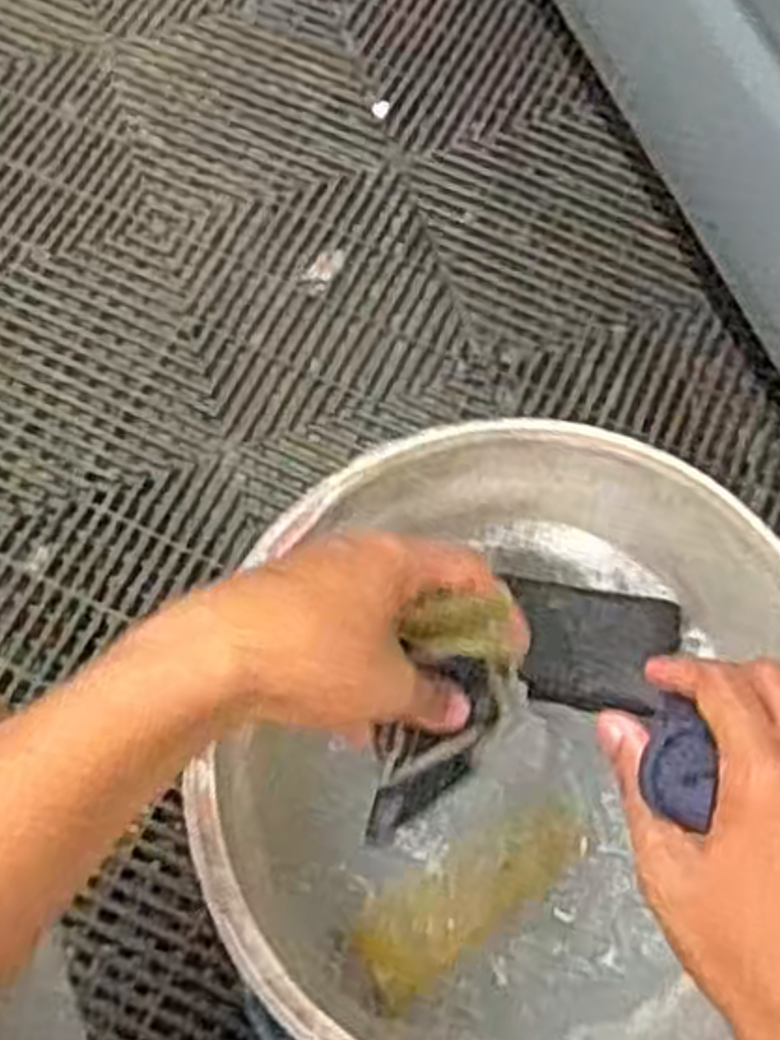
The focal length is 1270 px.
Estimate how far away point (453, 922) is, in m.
0.639
